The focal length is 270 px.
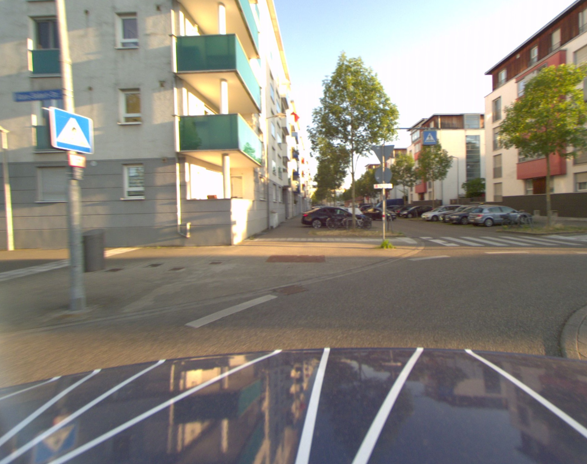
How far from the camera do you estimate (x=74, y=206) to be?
37.5 ft

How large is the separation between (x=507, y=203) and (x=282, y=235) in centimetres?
2227

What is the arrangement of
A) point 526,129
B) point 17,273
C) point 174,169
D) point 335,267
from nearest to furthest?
point 335,267 < point 17,273 < point 174,169 < point 526,129

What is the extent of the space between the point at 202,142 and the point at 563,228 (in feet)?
58.9

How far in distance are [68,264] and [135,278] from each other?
334cm

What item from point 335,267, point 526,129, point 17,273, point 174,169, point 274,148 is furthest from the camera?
point 274,148

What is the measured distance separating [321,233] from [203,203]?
679 cm

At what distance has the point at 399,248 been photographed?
34.5 feet

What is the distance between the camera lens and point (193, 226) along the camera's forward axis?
35.4 feet

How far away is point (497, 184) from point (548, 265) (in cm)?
2287

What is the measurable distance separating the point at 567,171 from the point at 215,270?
23733 mm

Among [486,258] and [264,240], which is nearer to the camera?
[486,258]

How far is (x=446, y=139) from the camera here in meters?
37.6

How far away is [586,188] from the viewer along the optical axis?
16.1m

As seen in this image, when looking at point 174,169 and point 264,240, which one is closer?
point 174,169

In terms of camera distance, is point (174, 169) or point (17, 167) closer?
point (174, 169)

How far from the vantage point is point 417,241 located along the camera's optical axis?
41.4 feet

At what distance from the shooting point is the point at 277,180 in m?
22.4

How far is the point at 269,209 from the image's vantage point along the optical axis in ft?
58.1

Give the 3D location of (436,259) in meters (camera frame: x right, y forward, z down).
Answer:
(4.68, 8.49, 0.89)

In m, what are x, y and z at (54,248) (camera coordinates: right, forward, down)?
(-8.90, 11.73, 0.57)

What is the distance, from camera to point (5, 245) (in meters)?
12.0

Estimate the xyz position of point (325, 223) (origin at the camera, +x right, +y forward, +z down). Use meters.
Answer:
(1.95, 16.01, -0.54)
